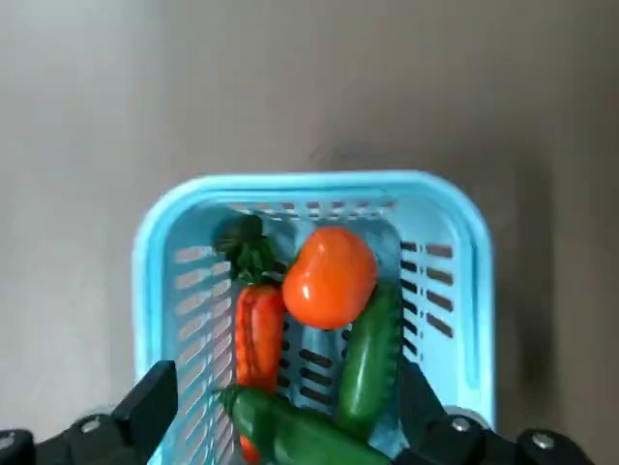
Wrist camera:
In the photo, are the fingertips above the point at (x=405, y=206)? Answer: no
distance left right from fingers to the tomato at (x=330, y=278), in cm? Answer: 2.3 cm right
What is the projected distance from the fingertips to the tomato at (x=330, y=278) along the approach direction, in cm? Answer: 12.5 cm
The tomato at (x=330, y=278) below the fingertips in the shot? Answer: no
